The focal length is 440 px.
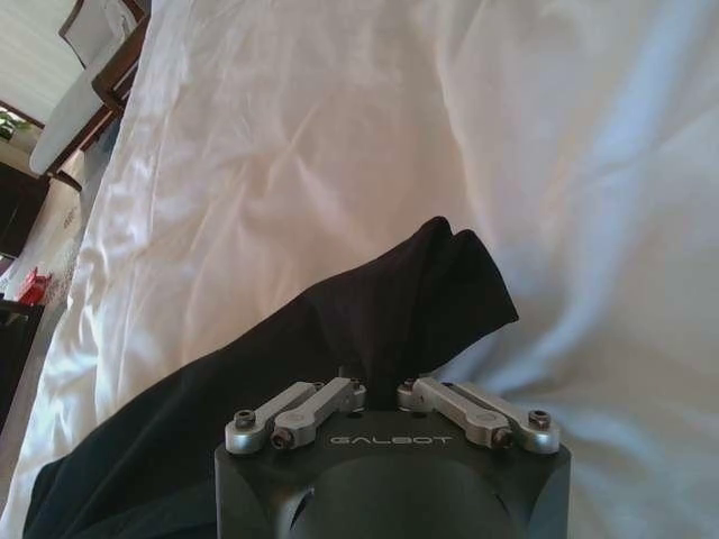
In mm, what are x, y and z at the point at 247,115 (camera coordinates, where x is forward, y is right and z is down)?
(520, -126, -187)

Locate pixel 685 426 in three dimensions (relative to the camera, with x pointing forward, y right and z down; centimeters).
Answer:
(16.7, 12.7, 5.9)

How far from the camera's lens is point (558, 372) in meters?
0.205

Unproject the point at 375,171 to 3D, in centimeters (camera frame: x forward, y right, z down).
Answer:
(34.5, 1.7, -8.0)

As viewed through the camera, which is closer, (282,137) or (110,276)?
(282,137)

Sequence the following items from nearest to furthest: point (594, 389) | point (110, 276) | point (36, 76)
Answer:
point (594, 389) → point (110, 276) → point (36, 76)

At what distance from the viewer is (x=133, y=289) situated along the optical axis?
502mm

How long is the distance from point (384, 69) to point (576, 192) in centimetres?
23.1

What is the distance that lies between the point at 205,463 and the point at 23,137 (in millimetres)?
5289

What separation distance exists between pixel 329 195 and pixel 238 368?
6.16 inches

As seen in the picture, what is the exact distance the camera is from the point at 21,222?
4138 mm

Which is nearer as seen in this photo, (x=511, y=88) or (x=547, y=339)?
(x=547, y=339)

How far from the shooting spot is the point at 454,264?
21.5 cm

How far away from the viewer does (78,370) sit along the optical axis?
0.547 meters

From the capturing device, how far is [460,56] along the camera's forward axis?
12.96 inches

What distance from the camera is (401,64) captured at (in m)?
0.380

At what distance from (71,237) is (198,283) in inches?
133.46

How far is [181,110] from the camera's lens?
0.651 metres

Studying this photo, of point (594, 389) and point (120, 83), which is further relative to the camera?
point (120, 83)

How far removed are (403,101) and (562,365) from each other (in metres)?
0.244

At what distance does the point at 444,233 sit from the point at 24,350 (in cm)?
337.6

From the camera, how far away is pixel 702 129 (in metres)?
0.199

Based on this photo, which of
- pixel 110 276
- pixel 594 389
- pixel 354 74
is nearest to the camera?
pixel 594 389
